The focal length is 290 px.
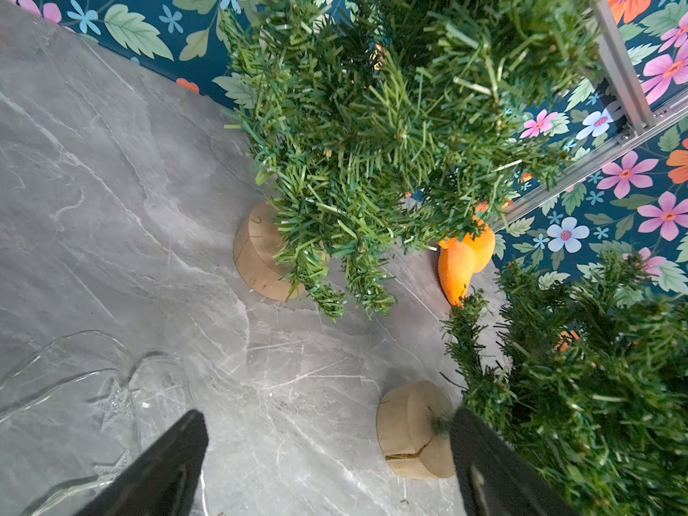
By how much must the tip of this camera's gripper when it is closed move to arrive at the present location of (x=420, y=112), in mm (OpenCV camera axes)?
(43, -122, 57)

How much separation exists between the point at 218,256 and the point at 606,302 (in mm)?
351

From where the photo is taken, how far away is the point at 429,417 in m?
0.323

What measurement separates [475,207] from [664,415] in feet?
0.472

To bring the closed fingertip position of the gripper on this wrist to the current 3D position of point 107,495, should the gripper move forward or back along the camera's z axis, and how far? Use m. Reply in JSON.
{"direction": "back", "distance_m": 0.040}

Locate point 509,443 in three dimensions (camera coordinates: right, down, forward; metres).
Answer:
(0.118, 0.125, 0.209)

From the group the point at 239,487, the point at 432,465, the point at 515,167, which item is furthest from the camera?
the point at 432,465

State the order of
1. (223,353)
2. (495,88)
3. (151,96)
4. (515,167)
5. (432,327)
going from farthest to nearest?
(432,327) > (151,96) > (223,353) > (515,167) > (495,88)

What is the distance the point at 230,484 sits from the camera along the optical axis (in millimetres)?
231

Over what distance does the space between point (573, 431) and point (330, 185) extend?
204mm

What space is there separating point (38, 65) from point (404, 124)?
1.344 ft

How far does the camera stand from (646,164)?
26.18 inches

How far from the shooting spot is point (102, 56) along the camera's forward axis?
0.353 metres

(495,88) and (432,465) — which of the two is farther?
(432,465)

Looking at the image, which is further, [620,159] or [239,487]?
[620,159]

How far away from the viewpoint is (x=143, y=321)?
24.6 centimetres

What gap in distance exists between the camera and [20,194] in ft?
0.770

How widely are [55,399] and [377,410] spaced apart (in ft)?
0.992

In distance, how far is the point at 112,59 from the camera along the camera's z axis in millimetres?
362

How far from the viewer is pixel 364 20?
0.184 m

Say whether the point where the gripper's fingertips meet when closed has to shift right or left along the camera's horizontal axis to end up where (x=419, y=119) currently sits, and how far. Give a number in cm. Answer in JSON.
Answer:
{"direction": "right", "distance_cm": 4.1}

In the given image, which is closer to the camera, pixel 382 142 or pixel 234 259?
pixel 382 142

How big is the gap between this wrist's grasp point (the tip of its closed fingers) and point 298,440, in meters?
0.223

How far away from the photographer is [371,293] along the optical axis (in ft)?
0.772

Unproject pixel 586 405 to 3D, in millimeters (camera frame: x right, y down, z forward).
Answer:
(148, 84, 180)

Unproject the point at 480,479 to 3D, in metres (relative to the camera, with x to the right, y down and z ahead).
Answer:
(0.039, 0.060, 0.084)

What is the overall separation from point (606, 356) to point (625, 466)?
0.192 ft
